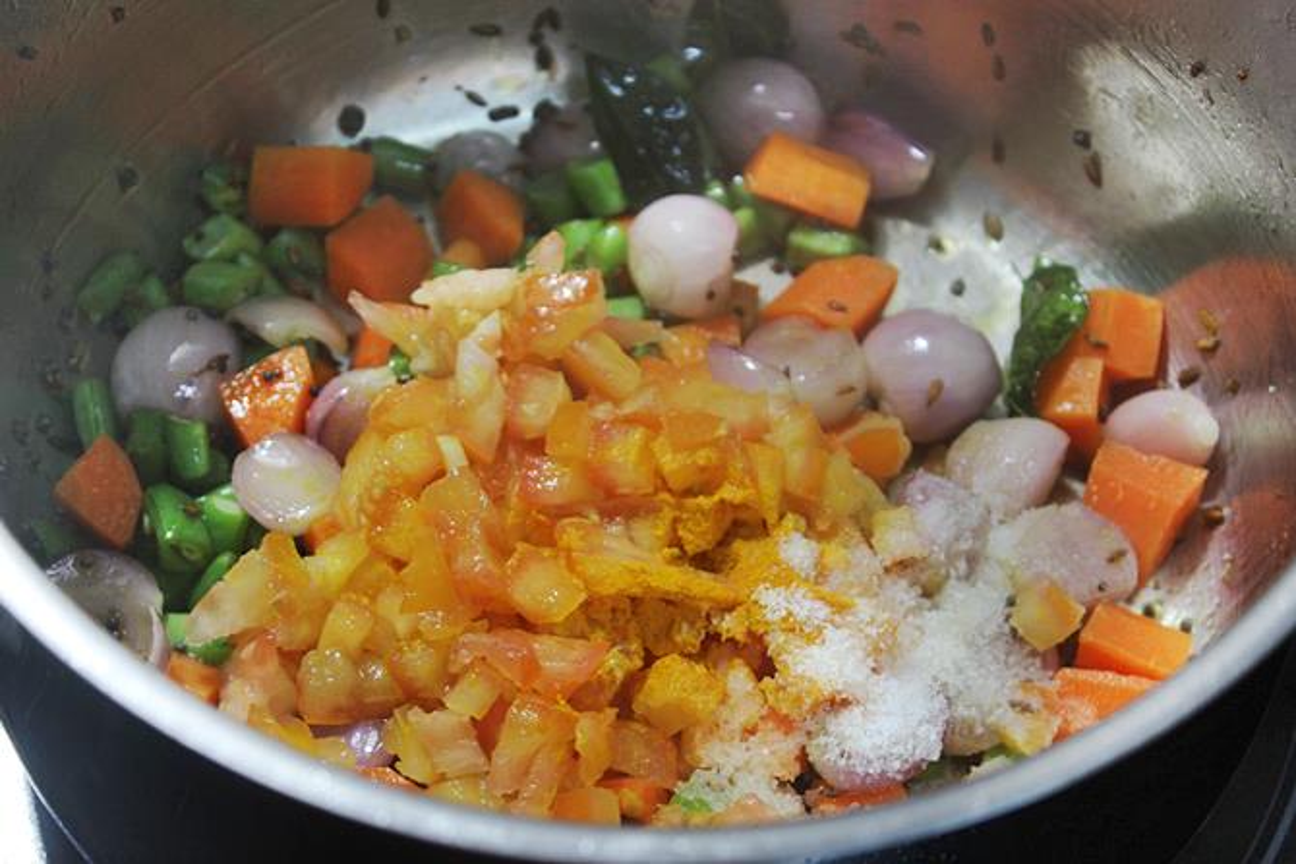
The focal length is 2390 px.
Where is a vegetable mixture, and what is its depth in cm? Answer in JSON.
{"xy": [621, 466], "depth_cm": 35.2}
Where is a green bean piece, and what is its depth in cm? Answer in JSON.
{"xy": [176, 530], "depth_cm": 36.4}
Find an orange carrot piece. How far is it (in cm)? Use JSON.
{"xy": [1144, 499], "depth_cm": 37.8}
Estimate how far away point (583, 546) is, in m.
0.346
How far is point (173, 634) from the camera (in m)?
0.360
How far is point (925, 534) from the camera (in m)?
0.365
